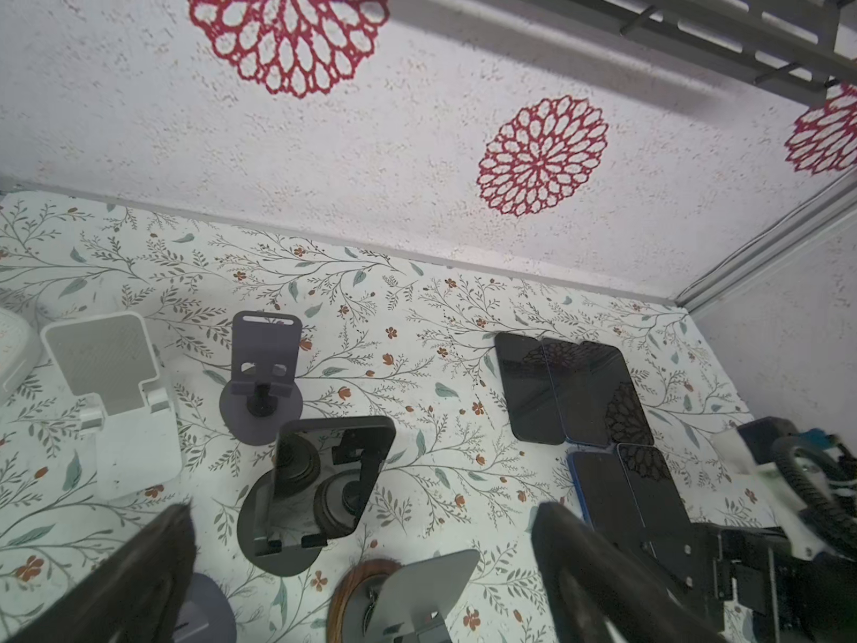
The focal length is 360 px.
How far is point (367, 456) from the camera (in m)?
0.225
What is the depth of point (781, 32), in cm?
29.0
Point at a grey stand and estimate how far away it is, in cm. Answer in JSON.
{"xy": [262, 400], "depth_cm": 37.7}
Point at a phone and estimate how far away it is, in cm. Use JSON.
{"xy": [530, 396], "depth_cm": 46.6}
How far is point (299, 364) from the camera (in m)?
0.417
